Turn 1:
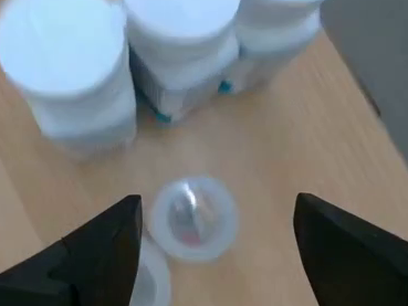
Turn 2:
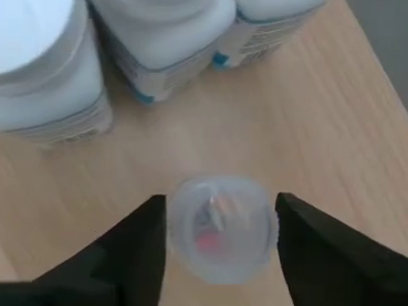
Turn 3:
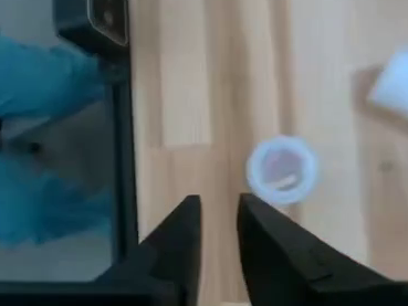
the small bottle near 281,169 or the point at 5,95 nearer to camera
The small bottle near 281,169.
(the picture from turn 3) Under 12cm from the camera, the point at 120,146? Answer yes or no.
No.
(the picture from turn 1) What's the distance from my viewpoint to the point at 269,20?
13.6cm.
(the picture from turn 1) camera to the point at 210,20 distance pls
11.5cm.
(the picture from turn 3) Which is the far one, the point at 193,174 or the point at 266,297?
The point at 193,174.
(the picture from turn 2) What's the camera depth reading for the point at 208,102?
16.5cm.
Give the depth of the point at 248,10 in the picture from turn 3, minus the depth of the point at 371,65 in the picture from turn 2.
5.9cm.
